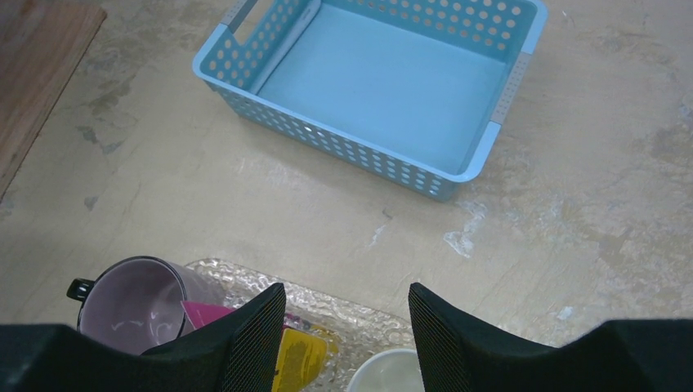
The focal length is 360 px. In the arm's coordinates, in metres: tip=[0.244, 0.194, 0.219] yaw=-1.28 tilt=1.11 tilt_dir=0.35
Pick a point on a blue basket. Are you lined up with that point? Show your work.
Blue basket: at (381, 79)
Where the gripper would land if lowered vertically: (375, 315)
Offset right in the image ≈ 0.016 m
Offset up in the image ≈ 0.266 m
Image right, in the arm's axes = (cos(yaw), sin(yaw)) = (cos(-1.28), sin(-1.28)) = (0.287, -0.958)
Image up, in the arm's axes = (-sin(yaw), cos(yaw)) = (0.958, 0.287)
Move = offset right × image right + offset up × image up = 0.016 × (0.287, -0.958) + 0.266 × (0.958, 0.287) = (0.259, 0.061) m
New position = tip + move = (0.244, 0.194) + (0.259, 0.061) = (0.503, 0.255) m
Length of the move = √(0.259² + 0.061²) = 0.266 m
Lined up (within 0.02 m)? 0.266 ≥ 0.02, so no
